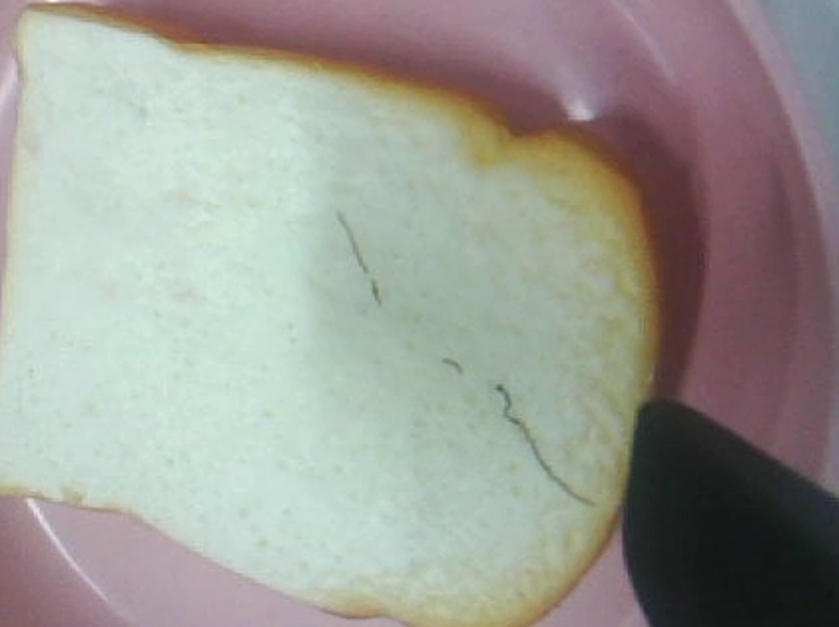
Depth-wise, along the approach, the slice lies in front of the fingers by 2.5 inches.
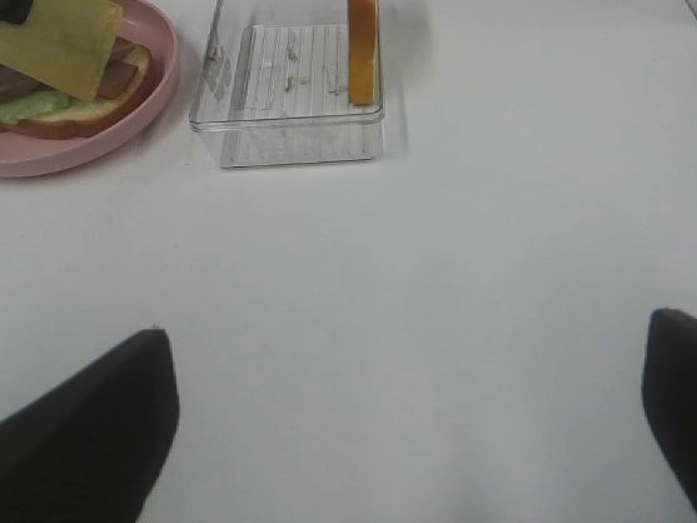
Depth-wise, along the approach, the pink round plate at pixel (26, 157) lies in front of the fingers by 12.6 inches.
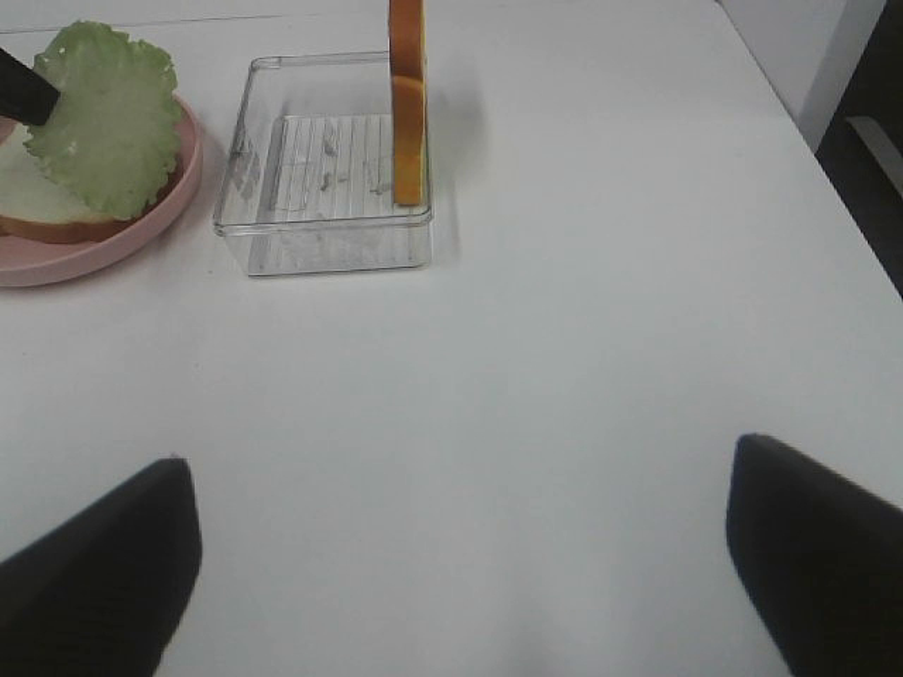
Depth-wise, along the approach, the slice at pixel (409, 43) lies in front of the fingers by 13.2 inches.
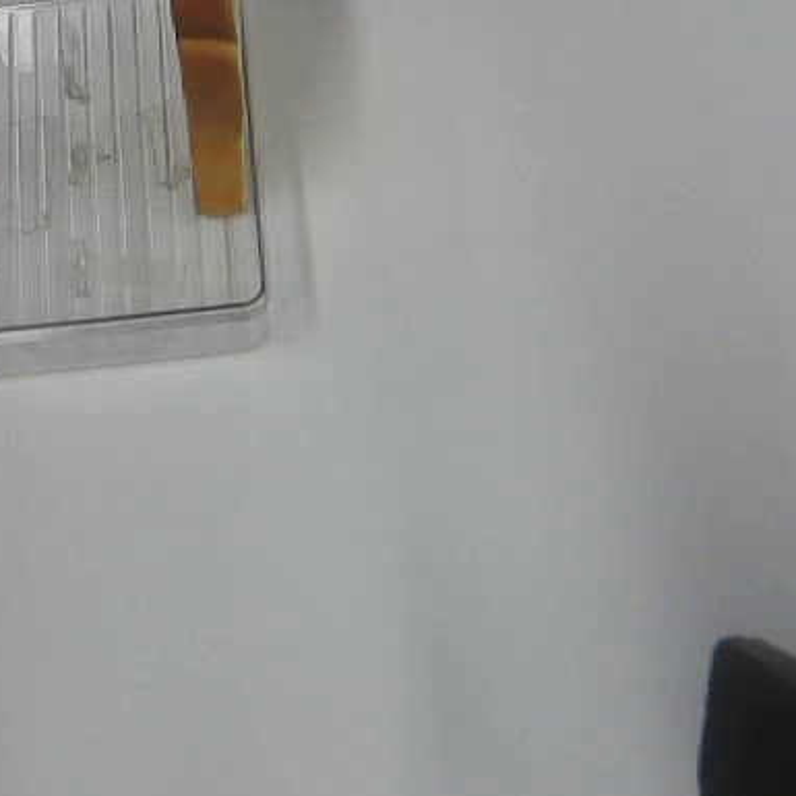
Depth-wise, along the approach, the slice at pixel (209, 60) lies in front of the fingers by 10.1 inches.
